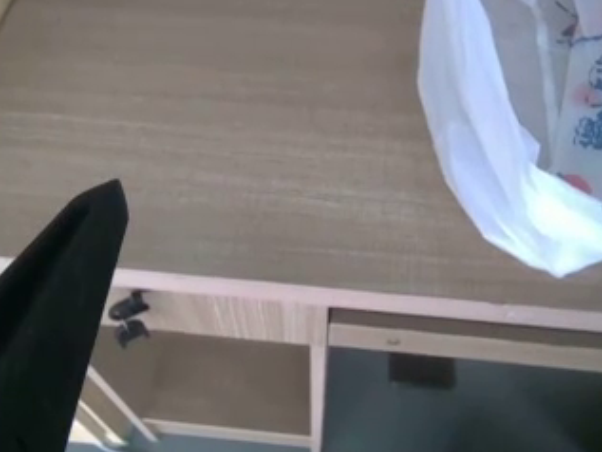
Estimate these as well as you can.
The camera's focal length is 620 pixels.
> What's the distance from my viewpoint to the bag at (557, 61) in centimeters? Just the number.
53.9
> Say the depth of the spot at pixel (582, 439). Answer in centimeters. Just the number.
107.2
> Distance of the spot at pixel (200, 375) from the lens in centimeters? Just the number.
100.4
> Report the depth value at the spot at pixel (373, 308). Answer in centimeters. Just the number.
43.9
